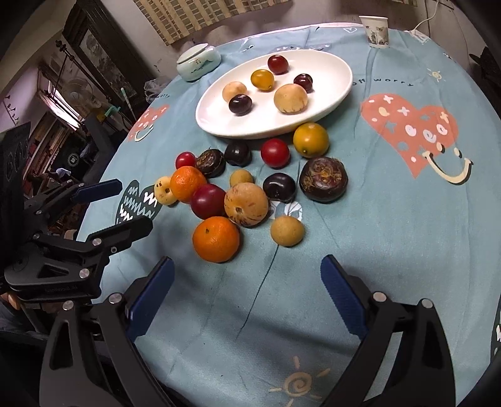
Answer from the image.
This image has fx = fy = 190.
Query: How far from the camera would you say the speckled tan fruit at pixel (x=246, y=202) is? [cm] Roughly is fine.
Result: 17 cm
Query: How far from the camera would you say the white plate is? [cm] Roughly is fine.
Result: 23 cm
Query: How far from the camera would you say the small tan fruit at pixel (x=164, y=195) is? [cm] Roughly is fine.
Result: 23 cm
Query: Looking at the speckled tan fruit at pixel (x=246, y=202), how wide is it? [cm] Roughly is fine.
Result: 4 cm
